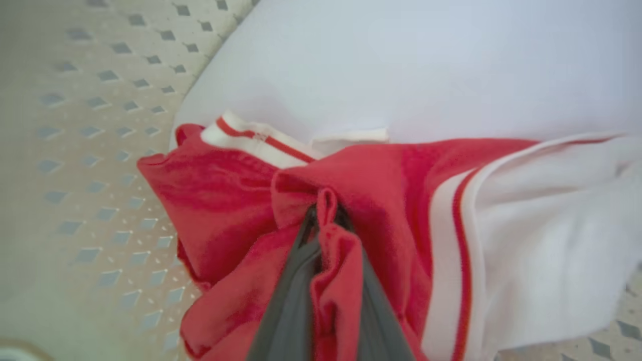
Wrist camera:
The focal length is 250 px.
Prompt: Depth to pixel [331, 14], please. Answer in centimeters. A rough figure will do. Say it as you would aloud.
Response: Twelve centimetres.

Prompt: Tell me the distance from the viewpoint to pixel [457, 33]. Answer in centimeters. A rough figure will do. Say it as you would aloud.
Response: Eleven centimetres.

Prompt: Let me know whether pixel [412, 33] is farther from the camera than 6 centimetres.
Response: Yes.

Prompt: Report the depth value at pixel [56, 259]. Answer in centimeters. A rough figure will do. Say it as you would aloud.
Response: Nine centimetres.

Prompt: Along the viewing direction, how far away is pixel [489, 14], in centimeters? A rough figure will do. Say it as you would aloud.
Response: Ten centimetres.

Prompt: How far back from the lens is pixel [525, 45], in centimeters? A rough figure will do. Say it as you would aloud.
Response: Eleven centimetres.

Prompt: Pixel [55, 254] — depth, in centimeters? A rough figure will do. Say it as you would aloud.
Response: Nine centimetres.

